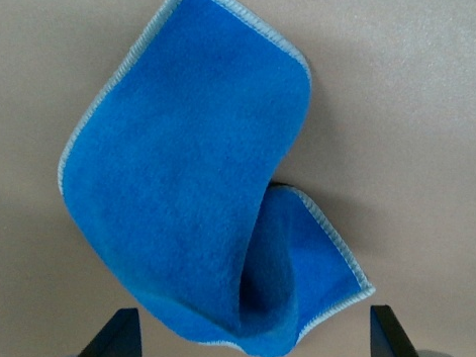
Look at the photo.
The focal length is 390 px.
Measured from the fingertips in the gripper frame, the blue cloth @ (199, 218) lies 2.2 cm left, 4.1 cm up and 0.4 cm back.
